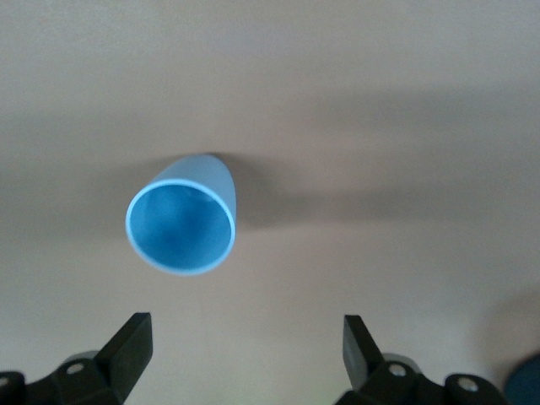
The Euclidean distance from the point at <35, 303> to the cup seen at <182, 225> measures 25.5cm.
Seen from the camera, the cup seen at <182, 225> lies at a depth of 30.0cm.
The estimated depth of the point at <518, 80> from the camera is 28.9cm.
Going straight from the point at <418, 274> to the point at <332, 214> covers 13.3cm.
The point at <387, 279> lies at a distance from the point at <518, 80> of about 23.7cm.
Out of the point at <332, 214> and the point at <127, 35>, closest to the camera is the point at <127, 35>.
